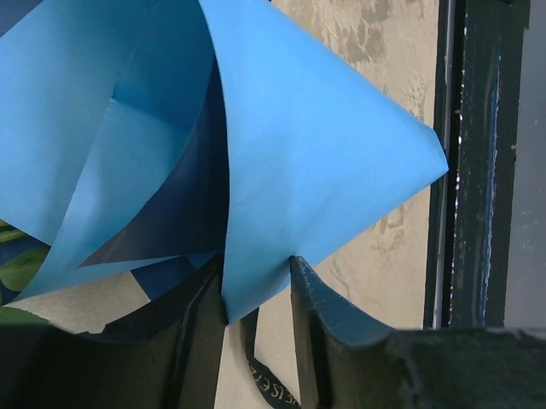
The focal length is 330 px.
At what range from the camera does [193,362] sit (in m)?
0.074

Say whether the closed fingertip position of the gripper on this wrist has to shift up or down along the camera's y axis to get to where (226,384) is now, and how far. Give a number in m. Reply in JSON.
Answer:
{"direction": "down", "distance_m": 0.100}

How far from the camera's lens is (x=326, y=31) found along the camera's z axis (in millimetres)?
258

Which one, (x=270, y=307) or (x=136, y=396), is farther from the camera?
(x=270, y=307)

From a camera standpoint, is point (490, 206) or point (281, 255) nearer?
point (281, 255)

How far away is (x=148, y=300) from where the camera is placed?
201 millimetres

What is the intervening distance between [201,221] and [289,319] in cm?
14.5

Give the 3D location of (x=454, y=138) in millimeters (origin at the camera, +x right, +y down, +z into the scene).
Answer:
(188, -74, 353)

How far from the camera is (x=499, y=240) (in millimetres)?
398

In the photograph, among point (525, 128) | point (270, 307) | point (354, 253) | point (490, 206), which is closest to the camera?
point (270, 307)

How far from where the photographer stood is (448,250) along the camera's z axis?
357 millimetres

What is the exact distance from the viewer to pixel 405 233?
32.0cm

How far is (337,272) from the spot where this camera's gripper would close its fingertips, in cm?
14.5

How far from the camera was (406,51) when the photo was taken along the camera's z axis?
0.307 metres

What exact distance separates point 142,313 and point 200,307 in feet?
0.049

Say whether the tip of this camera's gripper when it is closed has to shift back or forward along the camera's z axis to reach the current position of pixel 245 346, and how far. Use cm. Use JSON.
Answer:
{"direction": "forward", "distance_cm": 8.9}

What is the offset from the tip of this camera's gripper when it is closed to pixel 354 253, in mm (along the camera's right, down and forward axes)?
(74, 16, 139)

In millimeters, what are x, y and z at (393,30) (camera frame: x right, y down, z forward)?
(104, -160, 297)

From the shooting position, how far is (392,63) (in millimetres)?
299

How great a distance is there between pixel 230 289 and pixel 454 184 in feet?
1.015

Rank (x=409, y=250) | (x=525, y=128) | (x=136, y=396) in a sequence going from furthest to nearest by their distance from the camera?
1. (x=525, y=128)
2. (x=409, y=250)
3. (x=136, y=396)

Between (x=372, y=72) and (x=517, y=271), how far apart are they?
33.3 centimetres

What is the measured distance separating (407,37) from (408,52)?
0.013m

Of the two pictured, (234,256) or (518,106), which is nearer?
(234,256)

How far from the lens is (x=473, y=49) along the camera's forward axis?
0.355 meters

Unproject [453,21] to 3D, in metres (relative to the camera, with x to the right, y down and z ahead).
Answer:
(0.182, -0.193, 0.342)

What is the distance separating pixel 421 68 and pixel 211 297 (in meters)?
0.317
